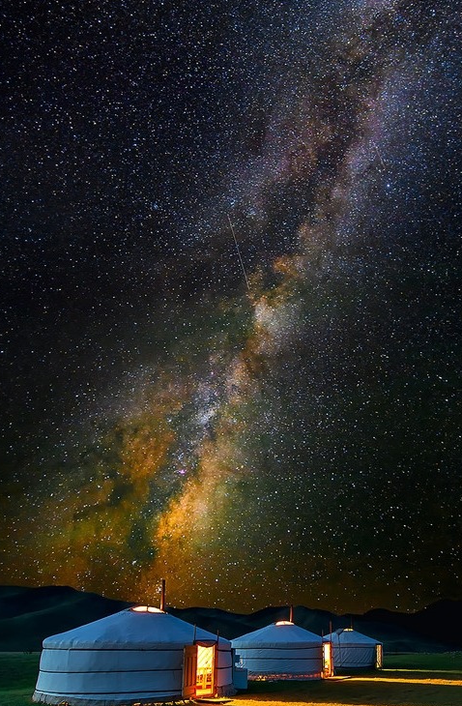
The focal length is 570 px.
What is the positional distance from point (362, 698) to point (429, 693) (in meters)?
2.57

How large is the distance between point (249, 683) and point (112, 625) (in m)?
7.94

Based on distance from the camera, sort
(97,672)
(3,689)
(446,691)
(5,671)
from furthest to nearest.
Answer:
1. (5,671)
2. (3,689)
3. (446,691)
4. (97,672)

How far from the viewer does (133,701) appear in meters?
13.8

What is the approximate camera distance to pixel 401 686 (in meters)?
18.9

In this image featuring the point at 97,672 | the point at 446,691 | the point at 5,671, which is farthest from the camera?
the point at 5,671

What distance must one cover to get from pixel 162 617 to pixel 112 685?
8.55 feet

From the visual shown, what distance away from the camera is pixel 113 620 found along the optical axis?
15391 mm

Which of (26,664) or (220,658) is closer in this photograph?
(220,658)

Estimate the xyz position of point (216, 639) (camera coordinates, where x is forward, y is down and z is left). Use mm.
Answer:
(15464, 8284, 424)

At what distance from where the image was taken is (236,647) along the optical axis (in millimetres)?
23126

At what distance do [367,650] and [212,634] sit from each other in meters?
16.2

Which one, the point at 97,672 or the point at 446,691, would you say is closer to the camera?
the point at 97,672

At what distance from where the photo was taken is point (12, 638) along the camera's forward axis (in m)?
61.3

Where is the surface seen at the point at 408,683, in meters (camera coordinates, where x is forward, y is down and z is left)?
(19.98, 12.42, -6.56)

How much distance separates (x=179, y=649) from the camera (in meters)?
14.8

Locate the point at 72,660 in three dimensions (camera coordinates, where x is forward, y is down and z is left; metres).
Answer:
(14.22, 8.16, 4.15)

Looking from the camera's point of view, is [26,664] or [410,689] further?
[26,664]

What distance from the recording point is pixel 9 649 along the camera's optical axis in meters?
56.0

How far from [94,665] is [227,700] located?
12.3 feet

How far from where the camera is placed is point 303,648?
22.5 meters

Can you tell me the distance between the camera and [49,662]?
14669 millimetres

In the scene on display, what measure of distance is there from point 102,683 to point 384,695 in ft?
26.9
